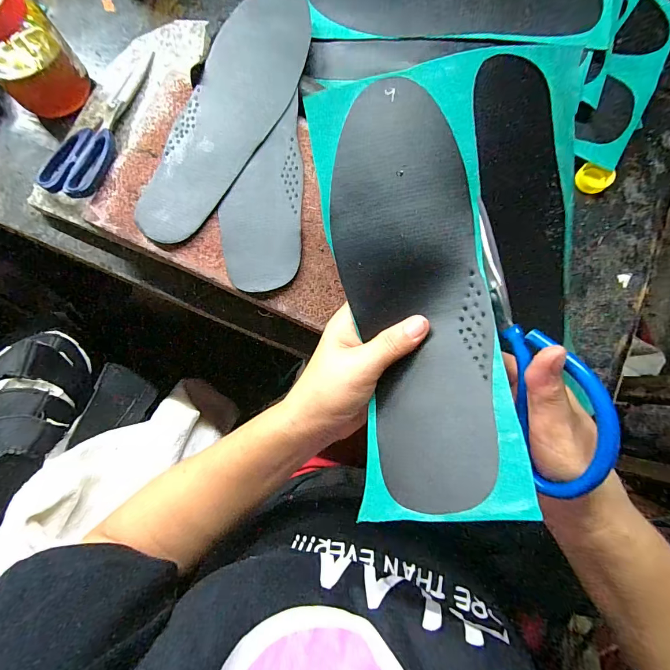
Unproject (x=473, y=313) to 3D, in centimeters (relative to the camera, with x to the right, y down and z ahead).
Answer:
(8.9, -1.4, 22.9)

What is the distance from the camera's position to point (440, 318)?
0.238m

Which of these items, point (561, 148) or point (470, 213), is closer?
point (470, 213)

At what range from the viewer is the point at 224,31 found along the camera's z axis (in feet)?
1.085

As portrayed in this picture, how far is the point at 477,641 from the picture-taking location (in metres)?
0.219

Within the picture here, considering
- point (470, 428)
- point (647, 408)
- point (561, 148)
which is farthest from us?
point (647, 408)

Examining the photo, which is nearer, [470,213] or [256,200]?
[470,213]

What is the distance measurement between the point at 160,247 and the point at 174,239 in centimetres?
1.7

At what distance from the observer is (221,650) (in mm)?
178

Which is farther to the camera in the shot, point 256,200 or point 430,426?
point 256,200

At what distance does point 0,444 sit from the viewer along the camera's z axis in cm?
36.3

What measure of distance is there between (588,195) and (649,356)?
0.714m

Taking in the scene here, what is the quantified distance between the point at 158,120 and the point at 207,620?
0.415 meters

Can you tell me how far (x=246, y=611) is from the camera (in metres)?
0.203

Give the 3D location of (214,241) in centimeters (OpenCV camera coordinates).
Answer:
(-11.1, -8.6, 31.2)

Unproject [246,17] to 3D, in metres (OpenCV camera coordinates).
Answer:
(-0.086, -0.307, 0.329)

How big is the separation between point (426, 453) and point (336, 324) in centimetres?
10.2

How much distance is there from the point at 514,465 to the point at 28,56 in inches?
21.26

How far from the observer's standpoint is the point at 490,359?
212mm

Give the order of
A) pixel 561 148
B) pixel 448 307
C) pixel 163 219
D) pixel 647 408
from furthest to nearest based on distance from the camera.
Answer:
pixel 647 408 → pixel 163 219 → pixel 561 148 → pixel 448 307

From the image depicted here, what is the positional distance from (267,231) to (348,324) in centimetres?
12.9

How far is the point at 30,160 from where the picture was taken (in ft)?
1.242

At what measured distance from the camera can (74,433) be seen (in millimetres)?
390
